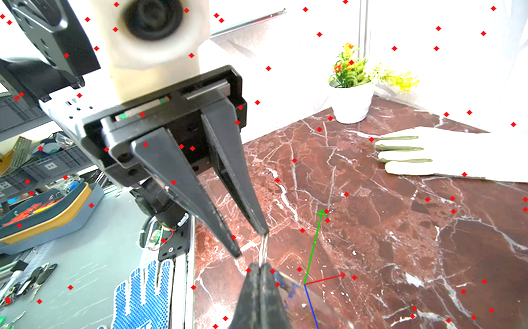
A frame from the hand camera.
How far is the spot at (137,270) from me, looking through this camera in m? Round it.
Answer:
0.40 m.
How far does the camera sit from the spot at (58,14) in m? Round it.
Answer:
0.15 m.
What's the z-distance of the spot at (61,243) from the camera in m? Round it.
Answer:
0.56 m.
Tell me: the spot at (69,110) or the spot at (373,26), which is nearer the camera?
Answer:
The spot at (69,110).
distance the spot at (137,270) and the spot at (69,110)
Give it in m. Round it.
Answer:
0.32 m.
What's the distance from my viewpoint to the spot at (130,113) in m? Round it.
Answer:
0.11 m.
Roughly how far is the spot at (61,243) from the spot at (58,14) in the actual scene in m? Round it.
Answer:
0.69 m.
